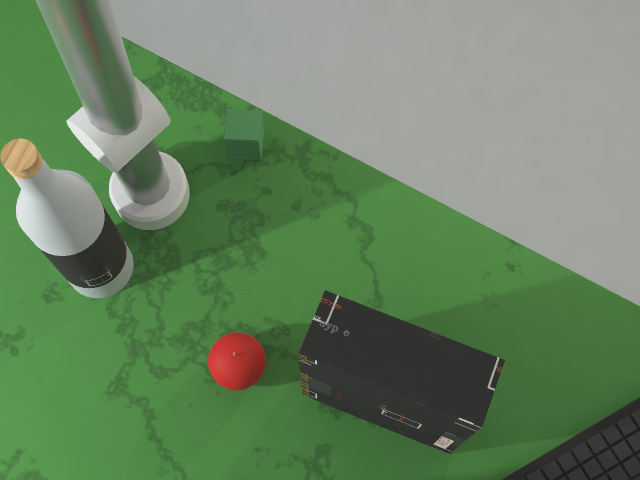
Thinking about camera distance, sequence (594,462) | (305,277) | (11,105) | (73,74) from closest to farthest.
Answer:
1. (73,74)
2. (594,462)
3. (305,277)
4. (11,105)

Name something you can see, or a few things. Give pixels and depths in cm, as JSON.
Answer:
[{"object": "block", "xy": [244, 134], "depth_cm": 103.4}, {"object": "box", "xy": [396, 373], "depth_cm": 78.7}]

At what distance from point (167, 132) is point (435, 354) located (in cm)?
47.4

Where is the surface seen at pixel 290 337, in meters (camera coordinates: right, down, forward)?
(-0.033, 0.109, 1.011)

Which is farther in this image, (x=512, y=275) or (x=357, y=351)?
(x=512, y=275)

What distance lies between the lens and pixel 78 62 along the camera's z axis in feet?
2.354

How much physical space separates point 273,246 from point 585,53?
4.693ft

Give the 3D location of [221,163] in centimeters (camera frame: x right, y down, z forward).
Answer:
(-11.7, -9.1, 108.2)

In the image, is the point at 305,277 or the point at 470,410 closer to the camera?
the point at 470,410

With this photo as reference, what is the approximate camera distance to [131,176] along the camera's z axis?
37.37 inches

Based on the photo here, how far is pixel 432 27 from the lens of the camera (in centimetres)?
223.0

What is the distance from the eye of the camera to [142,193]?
99.4 centimetres

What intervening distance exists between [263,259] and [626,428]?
43.5cm

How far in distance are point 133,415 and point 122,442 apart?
0.030m

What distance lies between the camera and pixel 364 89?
7.125 feet

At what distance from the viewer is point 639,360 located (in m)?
1.003

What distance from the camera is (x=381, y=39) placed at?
7.277 feet

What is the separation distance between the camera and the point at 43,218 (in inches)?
32.49
